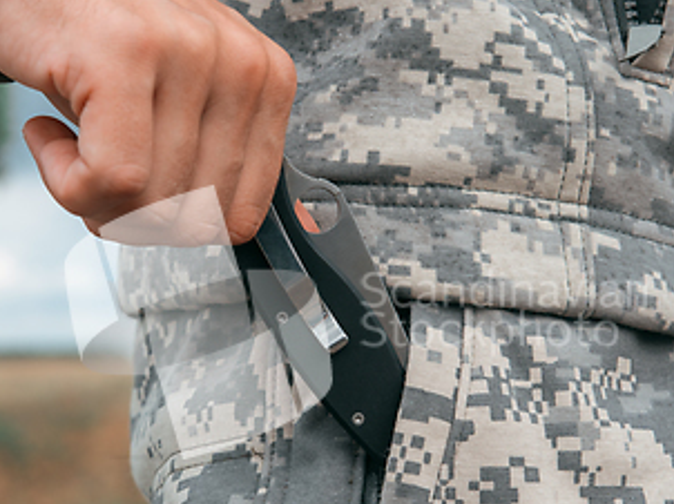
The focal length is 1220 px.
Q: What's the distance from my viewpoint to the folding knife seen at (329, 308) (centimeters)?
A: 41.8
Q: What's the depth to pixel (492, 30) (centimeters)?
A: 44.8
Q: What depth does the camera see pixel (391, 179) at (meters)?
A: 0.442
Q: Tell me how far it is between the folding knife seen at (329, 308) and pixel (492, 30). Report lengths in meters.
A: 0.123
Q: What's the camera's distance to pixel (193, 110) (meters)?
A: 0.351
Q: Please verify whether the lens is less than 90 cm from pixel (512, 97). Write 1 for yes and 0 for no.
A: 1
